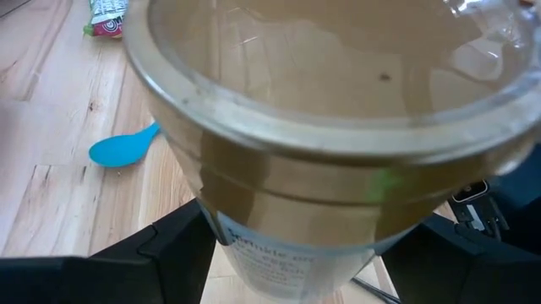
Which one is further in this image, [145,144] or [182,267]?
[145,144]

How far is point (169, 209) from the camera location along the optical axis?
9.72 inches

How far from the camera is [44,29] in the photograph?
12.46 inches

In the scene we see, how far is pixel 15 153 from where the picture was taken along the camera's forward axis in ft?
0.768

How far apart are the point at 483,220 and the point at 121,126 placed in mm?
421

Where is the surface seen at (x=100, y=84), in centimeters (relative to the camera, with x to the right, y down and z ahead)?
(-18.9, -7.7, 29.8)

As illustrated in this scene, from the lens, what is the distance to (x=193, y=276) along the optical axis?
78 millimetres

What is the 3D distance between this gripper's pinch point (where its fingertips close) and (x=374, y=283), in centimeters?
20.9

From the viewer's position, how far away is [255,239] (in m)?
0.068

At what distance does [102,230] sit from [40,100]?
15.3cm

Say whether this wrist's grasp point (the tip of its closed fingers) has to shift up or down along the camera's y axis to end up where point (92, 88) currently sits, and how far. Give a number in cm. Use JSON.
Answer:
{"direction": "up", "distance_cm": 9.1}

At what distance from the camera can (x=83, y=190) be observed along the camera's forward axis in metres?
0.234

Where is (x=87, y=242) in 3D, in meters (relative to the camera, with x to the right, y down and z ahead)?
(-0.146, 0.069, 0.214)

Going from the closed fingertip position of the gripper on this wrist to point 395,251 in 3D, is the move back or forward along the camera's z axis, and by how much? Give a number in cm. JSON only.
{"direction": "back", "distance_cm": 2.5}

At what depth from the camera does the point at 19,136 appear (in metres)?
0.243

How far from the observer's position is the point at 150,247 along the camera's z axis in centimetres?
6.1

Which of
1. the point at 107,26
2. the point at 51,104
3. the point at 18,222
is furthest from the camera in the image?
the point at 107,26

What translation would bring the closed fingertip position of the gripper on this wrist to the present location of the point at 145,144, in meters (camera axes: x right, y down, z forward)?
(-0.135, -0.029, 0.160)

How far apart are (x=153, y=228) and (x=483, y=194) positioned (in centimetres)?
36.9

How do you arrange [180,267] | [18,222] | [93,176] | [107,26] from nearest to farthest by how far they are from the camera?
[180,267] < [18,222] < [93,176] < [107,26]

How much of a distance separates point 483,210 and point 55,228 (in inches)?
17.03

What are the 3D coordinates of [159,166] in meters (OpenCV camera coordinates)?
(-0.110, 0.011, 0.266)

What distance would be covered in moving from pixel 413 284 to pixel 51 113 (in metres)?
0.325

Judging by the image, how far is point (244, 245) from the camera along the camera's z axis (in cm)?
7.4

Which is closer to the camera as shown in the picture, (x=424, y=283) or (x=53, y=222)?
(x=424, y=283)

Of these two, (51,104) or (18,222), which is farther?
(51,104)

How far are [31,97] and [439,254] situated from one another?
352mm
